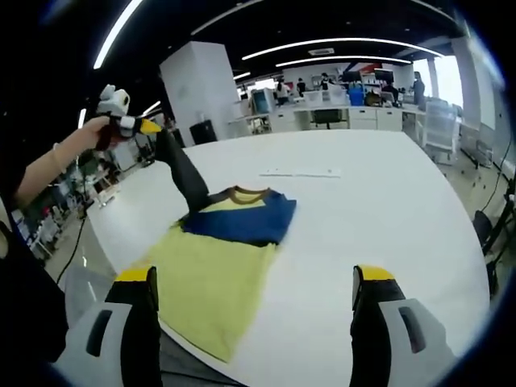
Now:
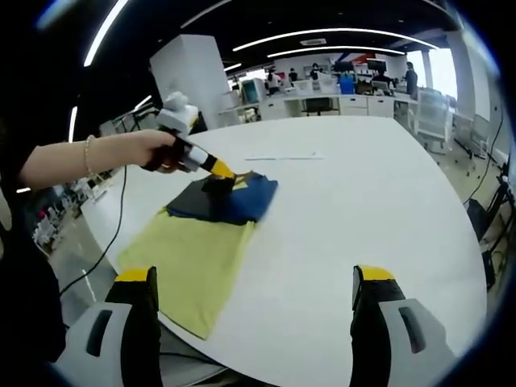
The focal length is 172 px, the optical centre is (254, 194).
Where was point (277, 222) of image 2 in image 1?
[298, 244]
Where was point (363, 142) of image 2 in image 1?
[377, 159]
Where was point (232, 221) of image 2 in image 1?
[252, 242]
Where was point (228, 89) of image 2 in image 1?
[237, 98]
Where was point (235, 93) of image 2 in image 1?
[244, 103]
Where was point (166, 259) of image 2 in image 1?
[181, 275]
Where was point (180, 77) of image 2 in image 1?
[189, 85]
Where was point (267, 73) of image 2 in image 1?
[276, 83]
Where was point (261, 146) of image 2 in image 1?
[276, 160]
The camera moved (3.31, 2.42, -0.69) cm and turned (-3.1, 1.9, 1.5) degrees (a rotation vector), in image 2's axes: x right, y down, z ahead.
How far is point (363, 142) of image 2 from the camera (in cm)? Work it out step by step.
In image 1: (377, 159)
Lens distortion: too large to triangulate
Depth ≈ 53.6 cm
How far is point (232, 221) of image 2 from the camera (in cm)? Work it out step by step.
In image 1: (252, 242)
Lens distortion: small
Corrected for the turn = (252, 242) rotated by (3.1, -1.9, -1.5) degrees = (247, 232)
Parallax in x = 247 - 232 = 15 px
Pixels from centre = 247 - 254 = -7 px
Depth = (focal length × move right - pixels from centre × move ahead) / parallax = (172 × 3.31 - (-7) × (-0.69)) / 15 = (569.32 - 4.83) / 15 = 564.49 / 15 = 37.6 cm
